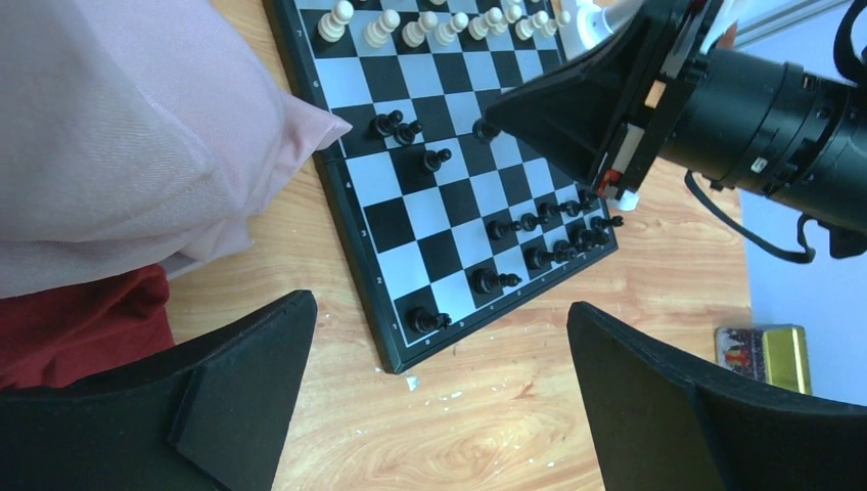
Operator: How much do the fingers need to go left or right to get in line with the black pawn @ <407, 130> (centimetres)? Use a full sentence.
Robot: The left/right displacement of the black pawn @ <407, 130> relative to the tool tip is 2.5 centimetres to the left.
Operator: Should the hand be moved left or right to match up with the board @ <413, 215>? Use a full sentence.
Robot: Relative to the gripper, the board @ <413, 215> is on the left.
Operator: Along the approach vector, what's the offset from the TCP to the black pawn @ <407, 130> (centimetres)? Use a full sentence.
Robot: The black pawn @ <407, 130> lies ahead of the gripper tips, along the gripper axis, by 16.9 centimetres.
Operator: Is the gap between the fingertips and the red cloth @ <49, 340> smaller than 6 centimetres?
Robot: No
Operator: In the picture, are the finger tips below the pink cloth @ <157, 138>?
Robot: Yes.
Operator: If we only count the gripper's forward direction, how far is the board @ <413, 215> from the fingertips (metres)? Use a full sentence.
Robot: The remaining forward travel before the fingers are even with the board @ <413, 215> is 0.132 metres.
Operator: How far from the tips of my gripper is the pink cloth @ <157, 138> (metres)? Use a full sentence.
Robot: The Euclidean distance from the gripper fingertips to the pink cloth @ <157, 138> is 0.092 metres.
